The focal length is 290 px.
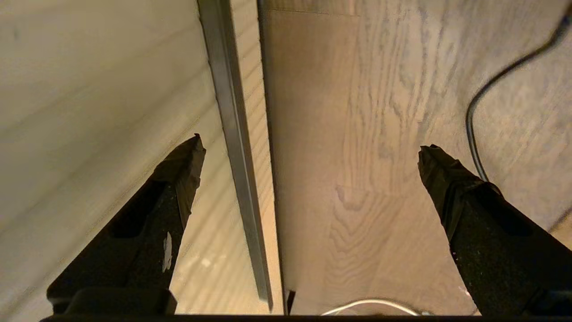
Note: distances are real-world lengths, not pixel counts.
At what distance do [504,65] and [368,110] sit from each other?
17.0 cm

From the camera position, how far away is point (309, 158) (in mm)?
535

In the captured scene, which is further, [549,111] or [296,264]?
[296,264]

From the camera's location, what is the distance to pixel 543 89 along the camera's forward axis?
349 mm

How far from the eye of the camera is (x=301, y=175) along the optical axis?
572 mm

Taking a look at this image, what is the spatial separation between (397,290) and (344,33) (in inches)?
24.97

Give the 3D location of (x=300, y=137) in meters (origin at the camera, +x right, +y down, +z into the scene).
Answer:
(0.029, -0.043, 0.512)

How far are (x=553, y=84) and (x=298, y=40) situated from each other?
0.318 meters

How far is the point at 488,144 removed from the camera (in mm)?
414

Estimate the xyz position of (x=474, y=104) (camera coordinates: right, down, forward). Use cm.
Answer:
(23.0, -6.8, 34.8)

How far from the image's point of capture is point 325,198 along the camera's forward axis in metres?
0.592

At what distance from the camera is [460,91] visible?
380mm

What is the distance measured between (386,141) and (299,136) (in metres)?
0.144

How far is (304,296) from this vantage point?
3.002ft

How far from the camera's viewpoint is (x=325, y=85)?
0.434 metres

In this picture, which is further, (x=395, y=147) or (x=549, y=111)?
(x=395, y=147)

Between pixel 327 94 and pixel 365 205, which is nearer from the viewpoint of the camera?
pixel 327 94
